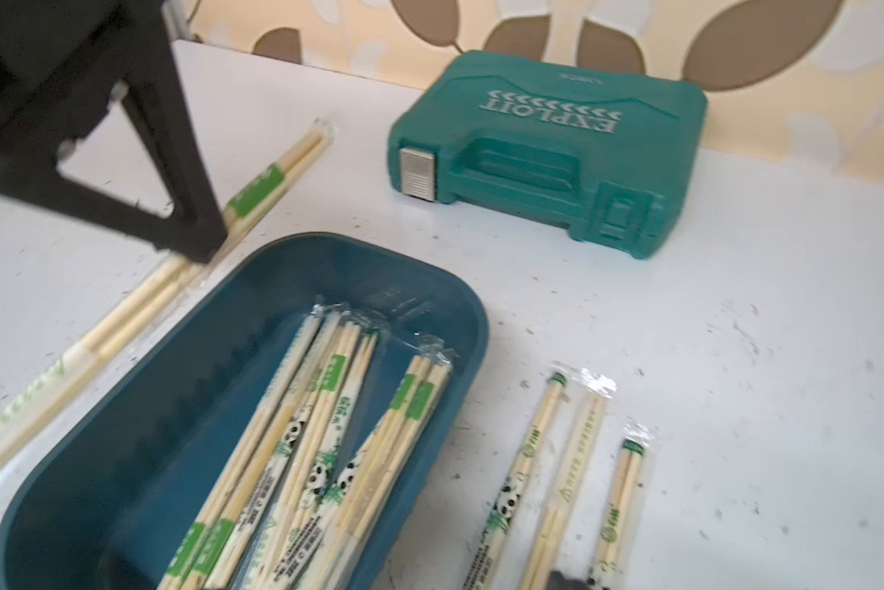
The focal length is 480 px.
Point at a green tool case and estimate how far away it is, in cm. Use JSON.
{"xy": [546, 144], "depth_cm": 40.1}
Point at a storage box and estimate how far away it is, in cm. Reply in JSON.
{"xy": [37, 517], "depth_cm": 22.8}
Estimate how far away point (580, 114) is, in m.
0.427
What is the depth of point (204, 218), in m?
0.161
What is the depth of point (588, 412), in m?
0.300
